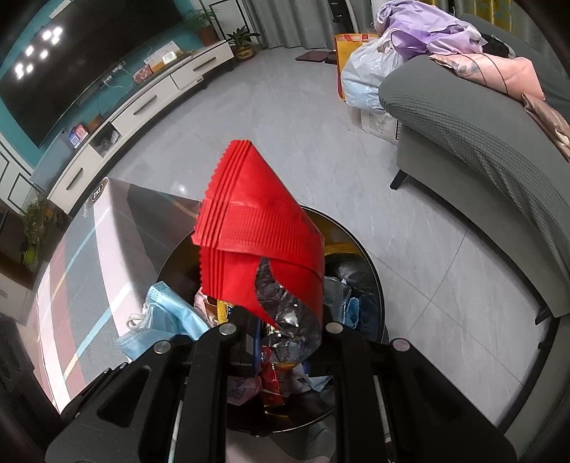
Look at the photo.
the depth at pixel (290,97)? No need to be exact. 1.08 metres.
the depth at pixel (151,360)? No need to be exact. 0.06 metres.
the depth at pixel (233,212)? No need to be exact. 0.07 metres.
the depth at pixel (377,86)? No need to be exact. 0.57 metres.
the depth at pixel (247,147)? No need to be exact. 0.08 metres.
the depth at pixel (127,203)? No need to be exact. 0.42 metres.
